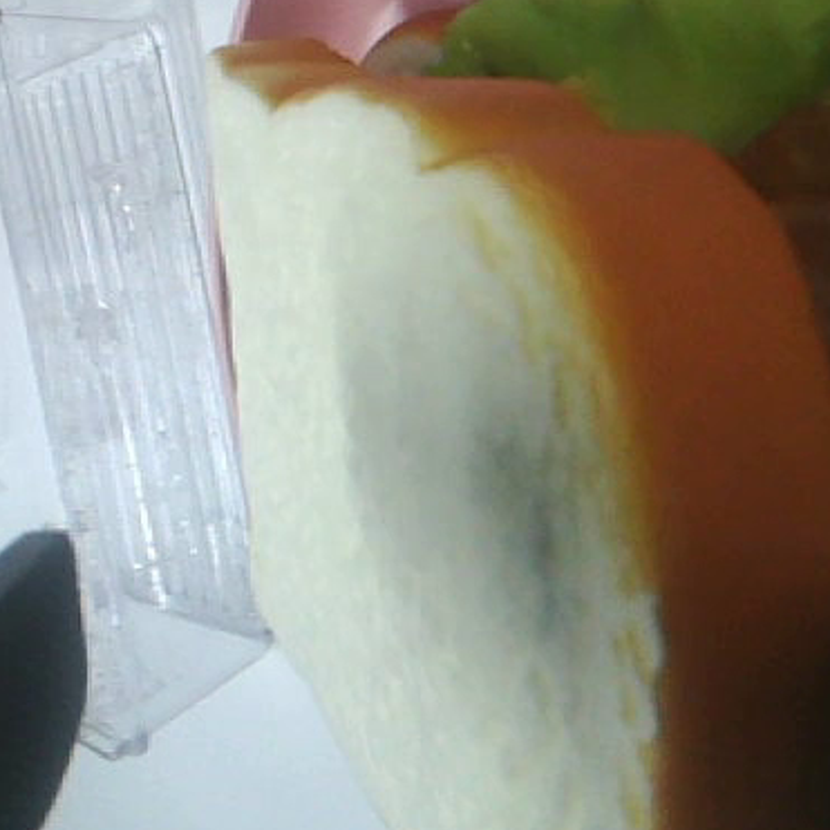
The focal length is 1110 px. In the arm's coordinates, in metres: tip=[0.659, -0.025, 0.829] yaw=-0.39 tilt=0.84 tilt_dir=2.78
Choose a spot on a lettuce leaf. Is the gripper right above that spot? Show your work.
Lettuce leaf: at (701, 30)
Spot straight below the gripper: (791, 368)
Error right in the image: about -0.008 m
Error up in the image: about 0.053 m
Image right, in the arm's axes = (cos(yaw), sin(yaw)) = (cos(-0.39), sin(-0.39)) = (0.925, -0.380)
Image up, in the arm's axes = (-sin(yaw), cos(yaw)) = (0.380, 0.925)
Move = error right * image right + error up * image up = -0.008 * (0.925, -0.380) + 0.053 * (0.380, 0.925) = (0.013, 0.052) m
Goal = tip + move = (0.659, -0.025) + (0.013, 0.052) = (0.672, 0.027) m
Length of the move = sqrt(0.013^2 + 0.052^2) = 0.054 m
Lined up (within 0.02 m)? 0.054 >= 0.02, so no
